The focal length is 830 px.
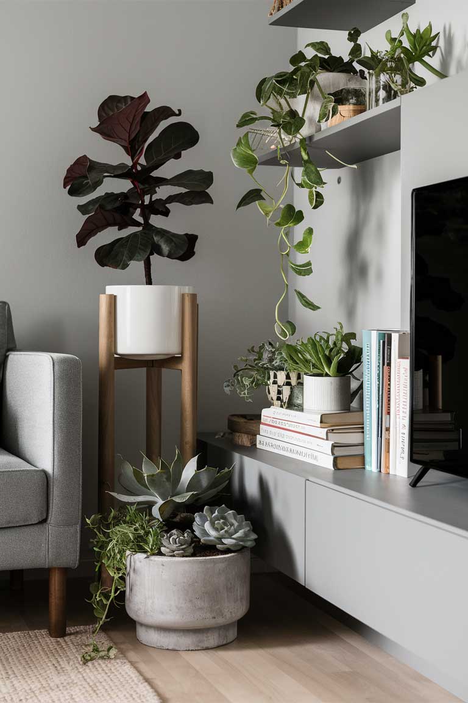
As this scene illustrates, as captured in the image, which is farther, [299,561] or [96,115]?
[96,115]

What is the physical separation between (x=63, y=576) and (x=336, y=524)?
80 centimetres

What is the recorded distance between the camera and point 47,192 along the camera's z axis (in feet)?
9.19

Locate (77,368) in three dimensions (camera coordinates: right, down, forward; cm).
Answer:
(-41, 5, 216)

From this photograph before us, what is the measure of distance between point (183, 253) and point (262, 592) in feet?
3.64

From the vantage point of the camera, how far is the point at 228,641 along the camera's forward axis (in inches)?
84.4

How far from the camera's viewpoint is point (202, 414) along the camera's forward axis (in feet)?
9.77

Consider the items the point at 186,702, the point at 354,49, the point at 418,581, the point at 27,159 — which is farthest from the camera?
the point at 27,159

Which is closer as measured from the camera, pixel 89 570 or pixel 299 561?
pixel 299 561

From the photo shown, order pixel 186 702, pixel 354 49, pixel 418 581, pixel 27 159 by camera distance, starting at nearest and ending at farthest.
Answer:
pixel 418 581, pixel 186 702, pixel 354 49, pixel 27 159

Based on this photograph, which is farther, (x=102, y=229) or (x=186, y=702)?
(x=102, y=229)

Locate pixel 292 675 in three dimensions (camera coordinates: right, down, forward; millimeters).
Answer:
(138, 765, 1956)

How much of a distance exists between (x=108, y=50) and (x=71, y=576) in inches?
70.9

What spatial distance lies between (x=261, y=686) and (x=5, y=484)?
0.78 meters

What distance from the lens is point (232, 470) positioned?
2422 millimetres

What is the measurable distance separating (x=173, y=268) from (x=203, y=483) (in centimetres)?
97

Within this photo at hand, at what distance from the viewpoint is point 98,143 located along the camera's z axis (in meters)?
2.85

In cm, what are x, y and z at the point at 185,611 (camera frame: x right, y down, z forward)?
(-12, 64, 205)

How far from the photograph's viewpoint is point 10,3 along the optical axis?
2742mm

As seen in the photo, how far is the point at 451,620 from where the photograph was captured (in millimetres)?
1411

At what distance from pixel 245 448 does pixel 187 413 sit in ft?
0.66

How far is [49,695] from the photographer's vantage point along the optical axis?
1817mm

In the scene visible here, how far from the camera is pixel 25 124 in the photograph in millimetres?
2779
